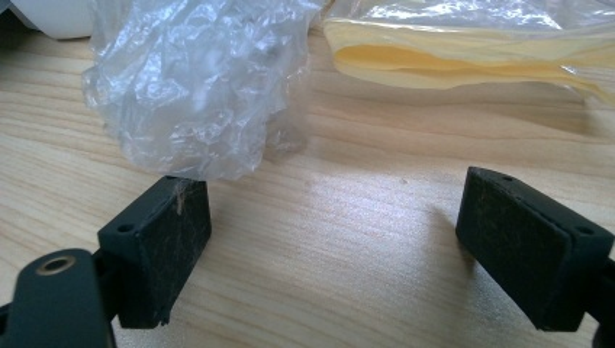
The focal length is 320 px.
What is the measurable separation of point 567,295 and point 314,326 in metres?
0.059

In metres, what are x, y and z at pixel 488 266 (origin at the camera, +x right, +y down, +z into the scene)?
(0.045, 0.023, 0.078)

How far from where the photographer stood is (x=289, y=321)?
0.088 meters

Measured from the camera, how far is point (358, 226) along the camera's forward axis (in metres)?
0.101

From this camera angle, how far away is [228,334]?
0.285ft

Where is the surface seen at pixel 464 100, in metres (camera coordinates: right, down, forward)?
(0.063, -0.029, 0.124)

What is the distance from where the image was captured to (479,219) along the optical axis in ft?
0.263

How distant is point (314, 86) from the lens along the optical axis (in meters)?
0.128

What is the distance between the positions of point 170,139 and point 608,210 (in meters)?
0.135

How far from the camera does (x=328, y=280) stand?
9.3 cm

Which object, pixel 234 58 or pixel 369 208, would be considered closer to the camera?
pixel 234 58

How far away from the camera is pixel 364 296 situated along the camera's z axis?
0.091 metres

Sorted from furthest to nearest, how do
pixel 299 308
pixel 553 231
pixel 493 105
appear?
pixel 493 105, pixel 299 308, pixel 553 231

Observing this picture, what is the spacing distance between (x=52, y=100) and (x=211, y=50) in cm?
9.6

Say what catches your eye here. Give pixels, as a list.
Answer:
- crumpled clear plastic bag [196, 87]

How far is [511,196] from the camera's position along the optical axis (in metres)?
0.070

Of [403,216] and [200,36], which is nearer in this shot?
[200,36]

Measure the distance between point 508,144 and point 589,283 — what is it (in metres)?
0.067
